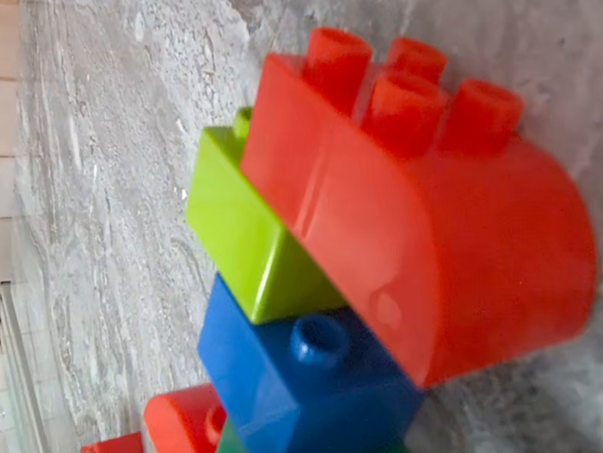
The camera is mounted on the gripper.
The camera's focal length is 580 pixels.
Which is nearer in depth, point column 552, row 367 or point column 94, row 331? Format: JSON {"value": "point column 552, row 367"}
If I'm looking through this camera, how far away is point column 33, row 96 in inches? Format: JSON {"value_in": 16.1}
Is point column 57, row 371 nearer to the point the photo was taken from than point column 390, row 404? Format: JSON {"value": false}
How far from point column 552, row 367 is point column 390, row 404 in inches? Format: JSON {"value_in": 1.0}
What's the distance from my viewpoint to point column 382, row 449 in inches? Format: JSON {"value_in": 4.0}
